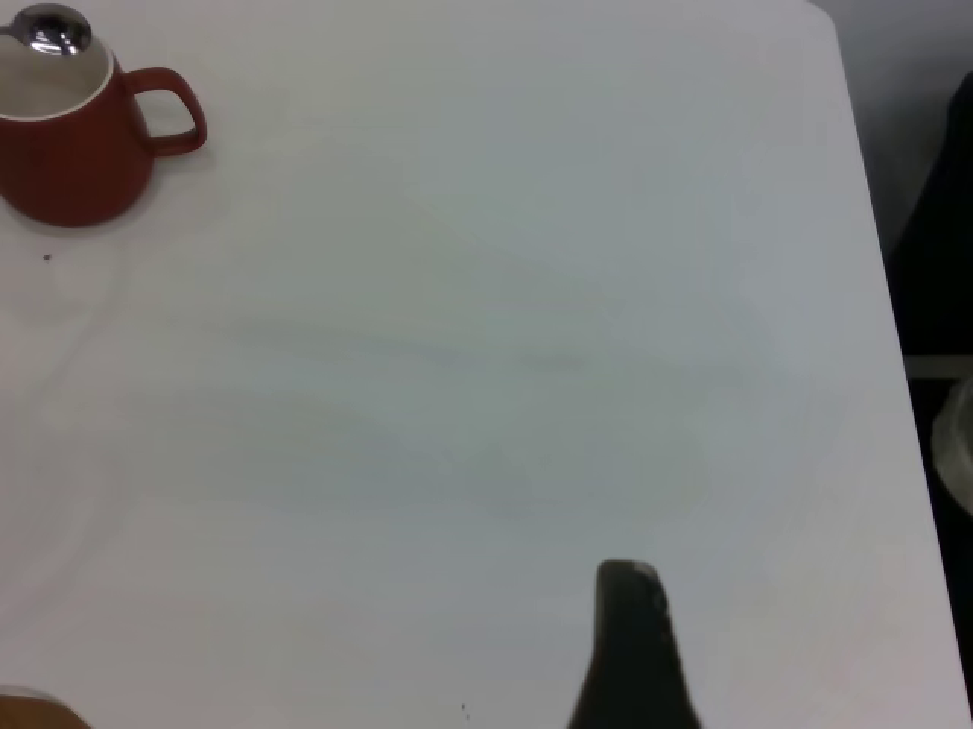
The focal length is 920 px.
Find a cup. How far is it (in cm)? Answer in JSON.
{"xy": [76, 151], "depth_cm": 50.3}
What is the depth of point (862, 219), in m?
0.603
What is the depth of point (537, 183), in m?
0.601
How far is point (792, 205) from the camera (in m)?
0.604
